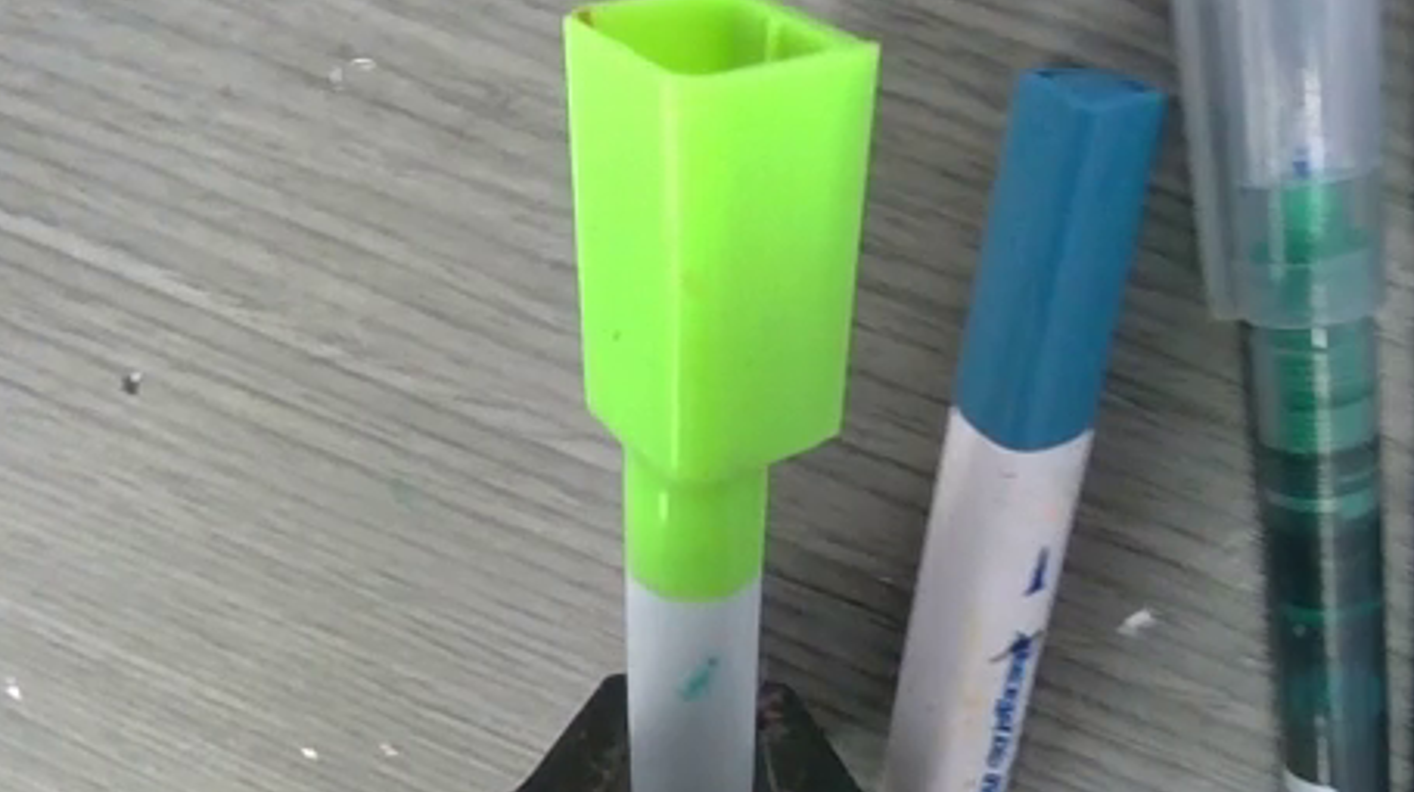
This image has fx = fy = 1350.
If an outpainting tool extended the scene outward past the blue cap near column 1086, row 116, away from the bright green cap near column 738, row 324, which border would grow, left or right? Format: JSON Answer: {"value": "right"}
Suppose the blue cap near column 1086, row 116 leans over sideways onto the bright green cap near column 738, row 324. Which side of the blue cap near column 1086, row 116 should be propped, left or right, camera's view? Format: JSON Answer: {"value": "left"}
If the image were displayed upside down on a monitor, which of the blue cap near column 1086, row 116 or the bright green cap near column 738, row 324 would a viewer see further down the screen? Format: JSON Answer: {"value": "the blue cap"}
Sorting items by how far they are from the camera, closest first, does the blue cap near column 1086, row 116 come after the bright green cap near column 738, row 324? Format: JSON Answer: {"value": "yes"}
